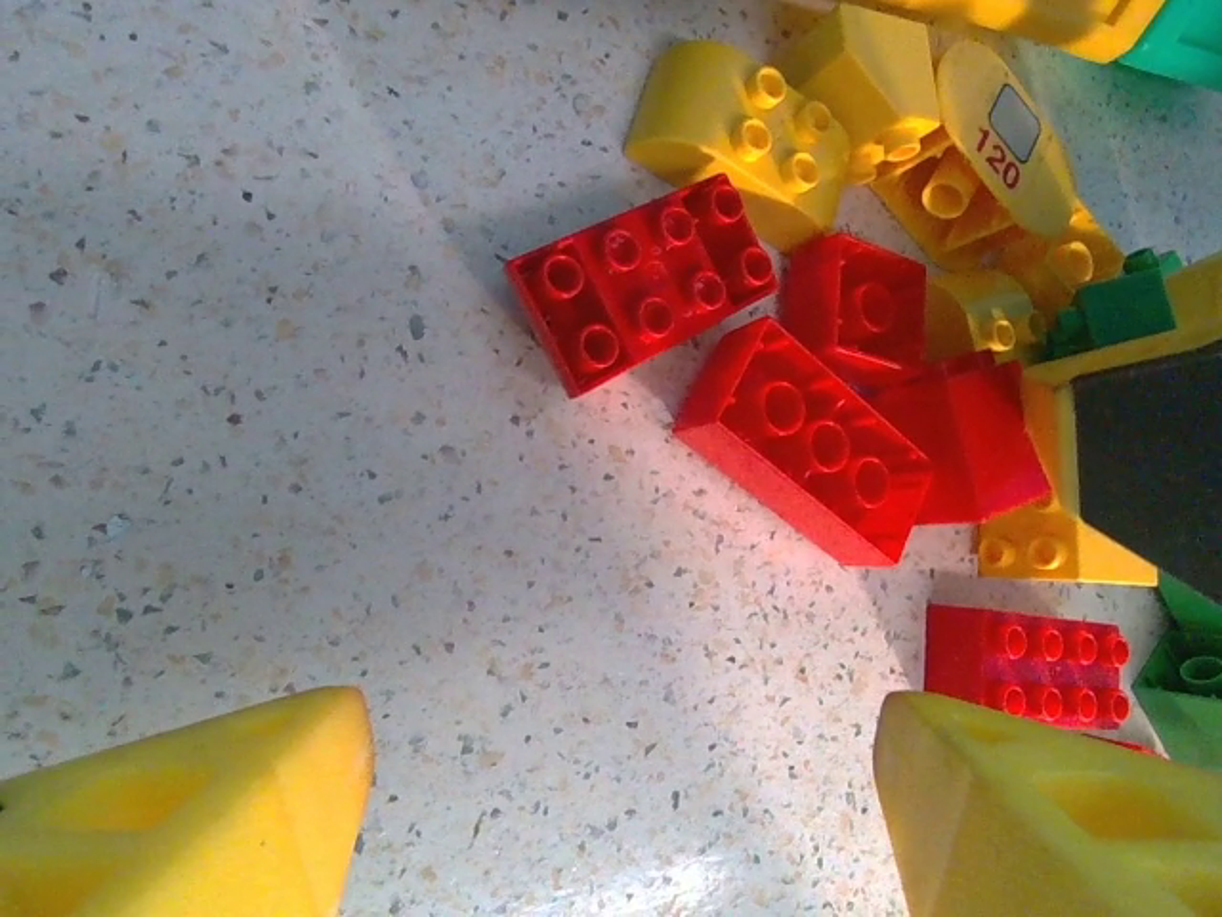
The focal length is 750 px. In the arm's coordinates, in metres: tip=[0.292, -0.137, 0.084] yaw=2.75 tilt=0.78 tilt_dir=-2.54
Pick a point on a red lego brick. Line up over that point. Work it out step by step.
Red lego brick: pixel (634, 285)
Going straight down, the gripper lands at: (458, 666)
Error right in the picture ≈ 0.031 m
Error up in the picture ≈ 0.082 m
Picture right, in the arm's axes = (cos(yaw), sin(yaw)) = (cos(2.75), sin(2.75)) = (-0.924, 0.382)
Picture up, in the arm's axes = (-sin(yaw), cos(yaw)) = (-0.382, -0.924)
Move = error right × picture right + error up × picture up = 0.031 × (-0.924, 0.382) + 0.082 × (-0.382, -0.924) = (-0.060, -0.064) m
Goal = tip + move = (0.292, -0.137) + (-0.060, -0.064) = (0.232, -0.201) m
Length of the move = √((-0.060)² + (-0.064)²) = 0.088 m
Lined up to begin with (within 0.02 m)? 0.088 ≥ 0.02, so no
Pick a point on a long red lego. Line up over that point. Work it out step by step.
Long red lego: pixel (961, 411)
Going straight down, the gripper lands at: (458, 666)
Error right in the picture ≈ 0.117 m
Error up in the picture ≈ 0.059 m
Picture right, in the arm's axes = (cos(yaw), sin(yaw)) = (cos(2.75), sin(2.75)) = (-0.924, 0.382)
Picture up, in the arm's axes = (-sin(yaw), cos(yaw)) = (-0.382, -0.924)
Move = error right × picture right + error up × picture up = 0.117 × (-0.924, 0.382) + 0.059 × (-0.382, -0.924) = (-0.131, -0.010) m
Goal = tip + move = (0.292, -0.137) + (-0.131, -0.010) = (0.161, -0.147) m
Length of the move = √((-0.131)² + (-0.010)²) = 0.131 m
Lined up to begin with (within 0.02 m)? 0.131 ≥ 0.02, so no
